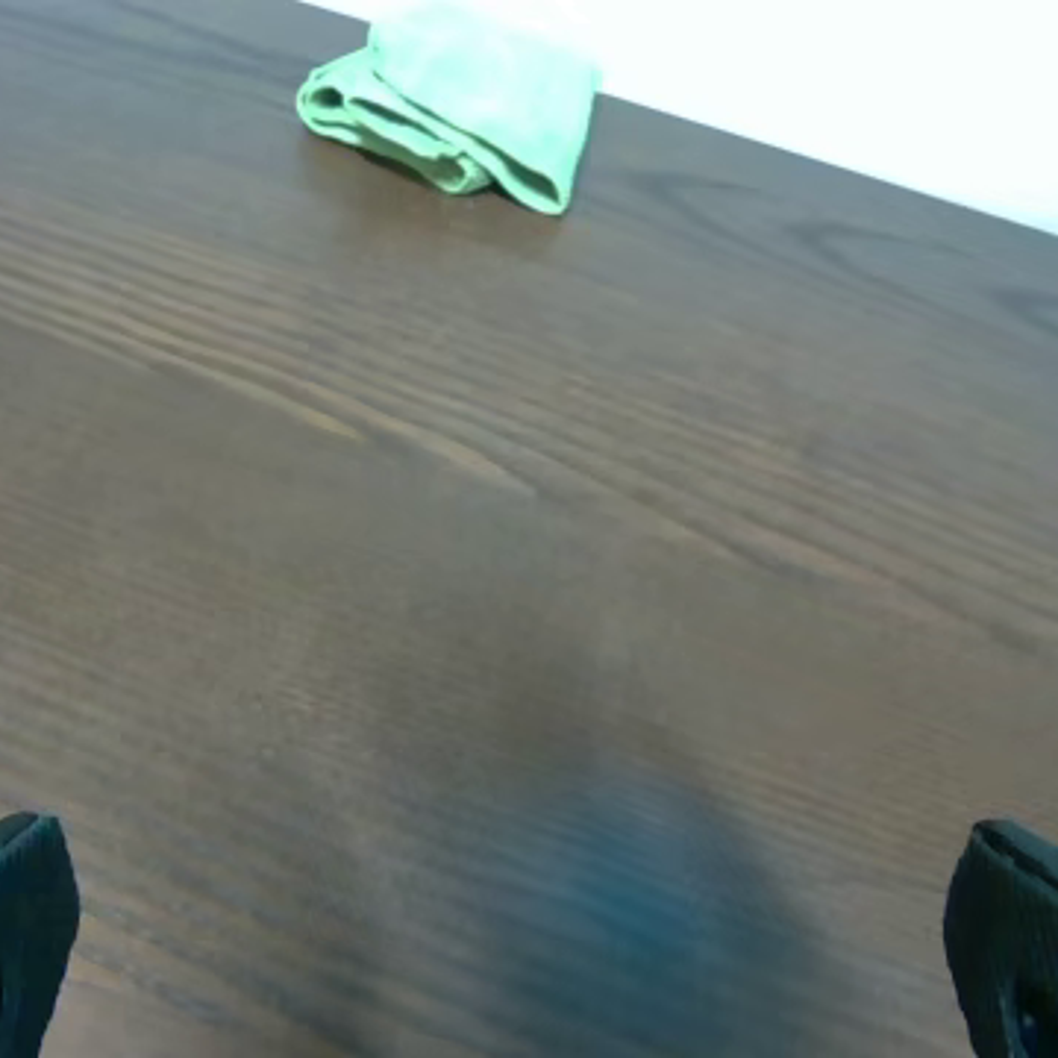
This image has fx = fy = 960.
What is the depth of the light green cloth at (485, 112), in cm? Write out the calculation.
Real size ~ 11.7 cm
Edge pixels: (346, 55), (580, 151)
Size in pixels = sqrt((580 - 346)**2 + (151 - 55)**2) = 253 px
Depth = focal length * real size / size in pixels = 960 * 11.7 / 253 = 44.4 cm
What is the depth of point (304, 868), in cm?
22.3
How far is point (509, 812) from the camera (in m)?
0.24
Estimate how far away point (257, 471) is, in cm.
30.6
